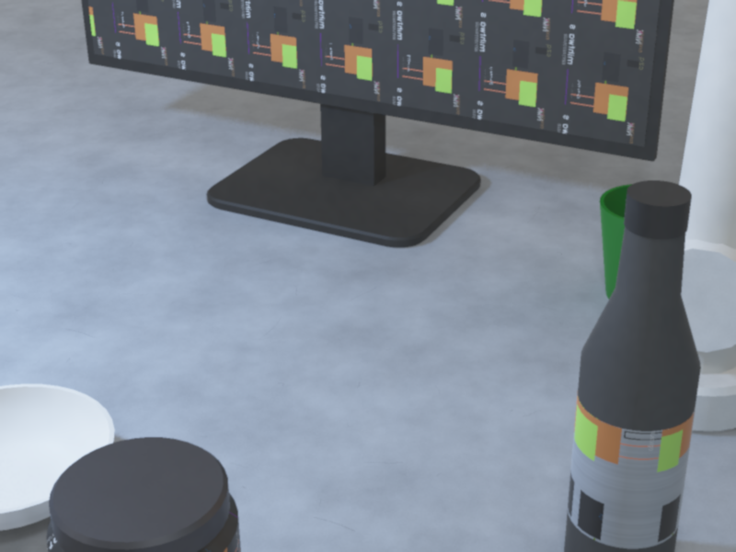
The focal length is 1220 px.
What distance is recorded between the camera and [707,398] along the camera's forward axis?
78.2 centimetres

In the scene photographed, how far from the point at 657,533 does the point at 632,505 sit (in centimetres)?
2.6

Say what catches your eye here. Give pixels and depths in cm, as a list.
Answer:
- monitor [403, 72]: 105.1 cm
- bottle [637, 389]: 59.4 cm

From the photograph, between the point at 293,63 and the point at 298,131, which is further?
the point at 298,131

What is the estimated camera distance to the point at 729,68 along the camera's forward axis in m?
0.70

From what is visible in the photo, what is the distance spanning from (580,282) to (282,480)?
0.34 metres

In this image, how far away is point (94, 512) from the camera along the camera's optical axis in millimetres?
496

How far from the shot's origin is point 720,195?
737 mm

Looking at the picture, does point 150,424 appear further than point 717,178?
Yes

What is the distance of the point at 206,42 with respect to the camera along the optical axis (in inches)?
44.65

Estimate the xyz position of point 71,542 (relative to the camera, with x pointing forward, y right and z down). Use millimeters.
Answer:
(487, -119, 107)

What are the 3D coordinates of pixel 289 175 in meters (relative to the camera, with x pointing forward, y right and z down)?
(1.153, -0.074, -0.095)

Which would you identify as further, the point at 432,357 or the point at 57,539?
the point at 432,357

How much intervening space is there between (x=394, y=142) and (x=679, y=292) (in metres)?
0.69

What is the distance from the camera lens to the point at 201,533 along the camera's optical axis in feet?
1.62

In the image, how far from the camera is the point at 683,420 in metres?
0.61

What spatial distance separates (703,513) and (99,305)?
484 mm

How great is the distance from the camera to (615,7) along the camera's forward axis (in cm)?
94.0
